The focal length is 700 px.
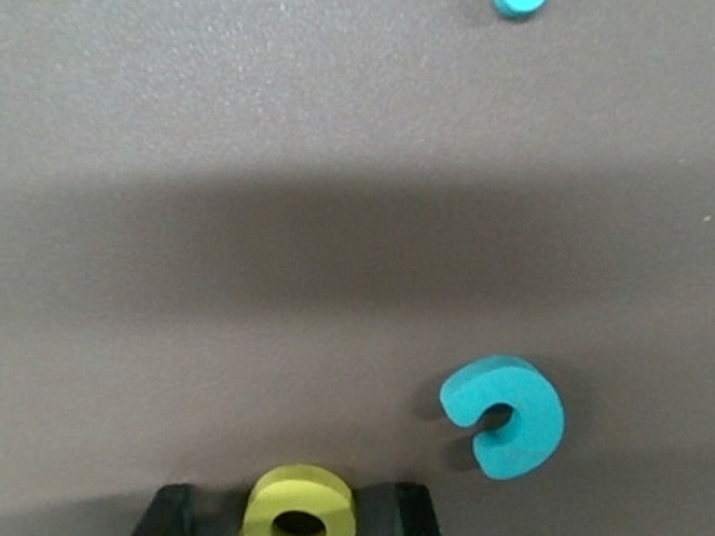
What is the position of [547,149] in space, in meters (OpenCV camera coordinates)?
(0.038, -0.024, 0.142)

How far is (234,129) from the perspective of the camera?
138 millimetres

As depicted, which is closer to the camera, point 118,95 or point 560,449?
point 118,95

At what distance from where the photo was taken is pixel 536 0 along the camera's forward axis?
0.422 ft

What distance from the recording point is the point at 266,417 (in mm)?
151

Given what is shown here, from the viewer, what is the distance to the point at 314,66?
0.136 m

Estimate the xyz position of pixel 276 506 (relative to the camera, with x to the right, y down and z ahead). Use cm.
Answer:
(-1.7, 5.1, 14.9)

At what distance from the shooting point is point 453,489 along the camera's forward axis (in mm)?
158

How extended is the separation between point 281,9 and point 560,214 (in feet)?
0.227

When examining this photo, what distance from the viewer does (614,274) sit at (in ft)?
0.488

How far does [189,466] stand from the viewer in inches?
6.02

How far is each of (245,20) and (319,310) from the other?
60 mm

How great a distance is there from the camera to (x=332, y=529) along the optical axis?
0.151 metres

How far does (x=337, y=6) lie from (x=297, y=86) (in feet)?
0.056

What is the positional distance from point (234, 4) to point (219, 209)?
40 mm

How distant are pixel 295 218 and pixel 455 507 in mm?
74

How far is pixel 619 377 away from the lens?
0.154 meters

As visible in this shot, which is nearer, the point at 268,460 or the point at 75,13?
the point at 75,13

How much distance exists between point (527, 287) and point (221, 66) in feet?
0.252

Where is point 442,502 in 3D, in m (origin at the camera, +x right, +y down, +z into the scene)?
(0.019, 0.053, 0.158)
